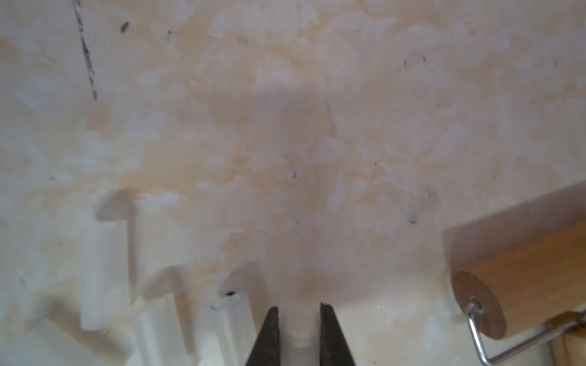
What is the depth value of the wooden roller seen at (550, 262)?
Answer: Close to 4.3 inches.
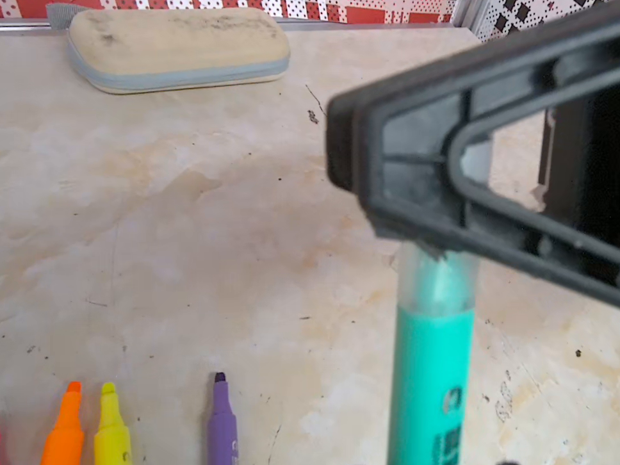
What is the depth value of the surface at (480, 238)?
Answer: Close to 2.4 inches.
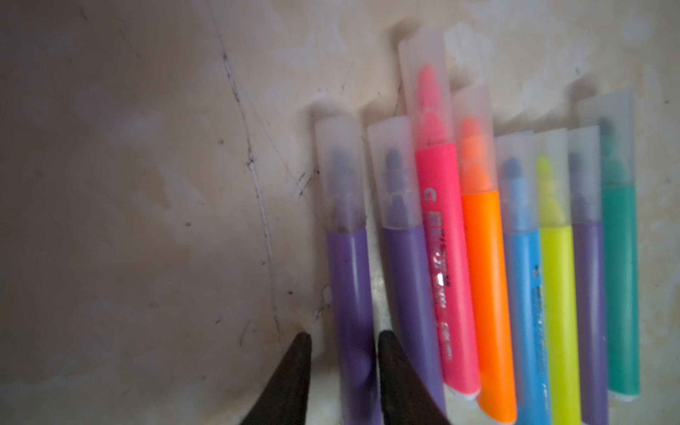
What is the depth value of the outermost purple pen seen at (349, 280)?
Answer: Close to 3.3 inches.
